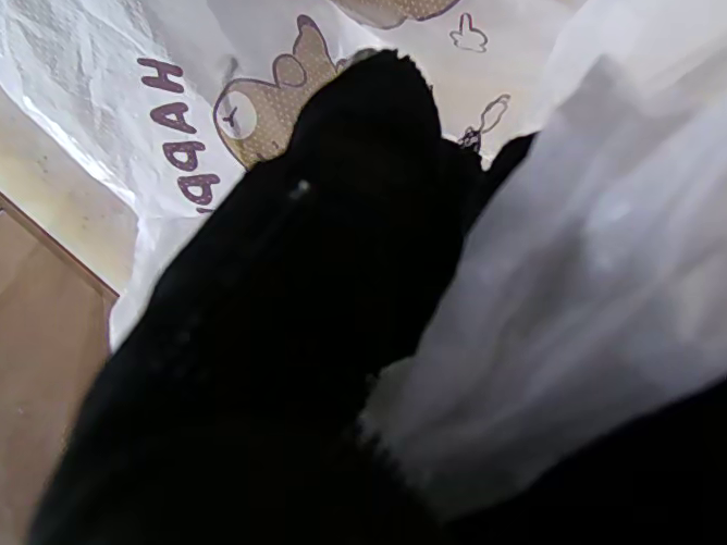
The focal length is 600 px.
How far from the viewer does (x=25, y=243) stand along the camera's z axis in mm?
519

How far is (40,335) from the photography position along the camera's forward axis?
0.50 meters

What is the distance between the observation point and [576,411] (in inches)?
2.78

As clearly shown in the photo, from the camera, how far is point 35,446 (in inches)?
18.69

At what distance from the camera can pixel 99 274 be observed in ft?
1.69

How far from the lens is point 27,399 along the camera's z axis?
18.98 inches

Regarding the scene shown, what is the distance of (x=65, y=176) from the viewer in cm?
54.0

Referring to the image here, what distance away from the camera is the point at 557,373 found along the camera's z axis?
0.07 m
